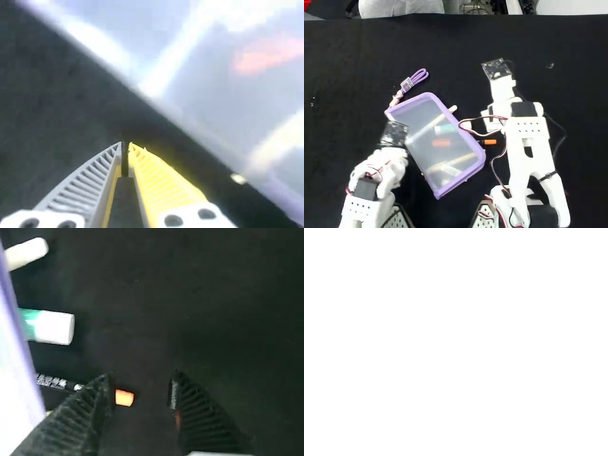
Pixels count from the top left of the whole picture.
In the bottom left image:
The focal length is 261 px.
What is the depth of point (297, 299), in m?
0.191
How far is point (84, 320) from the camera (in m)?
0.186
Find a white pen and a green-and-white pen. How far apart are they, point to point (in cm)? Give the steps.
White pen: pixel (26, 253), depth: about 17.2 cm
Green-and-white pen: pixel (47, 326), depth: about 17.6 cm
Gap in the image plane: about 4.8 cm
Depth gap = 17.6 - 17.2 = 0.4 cm
Distance = sqrt(gap in the image plane^2 + depth gap^2) = sqrt(4.8^2 + 0.4^2) = 4.8 cm
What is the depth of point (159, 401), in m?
0.198
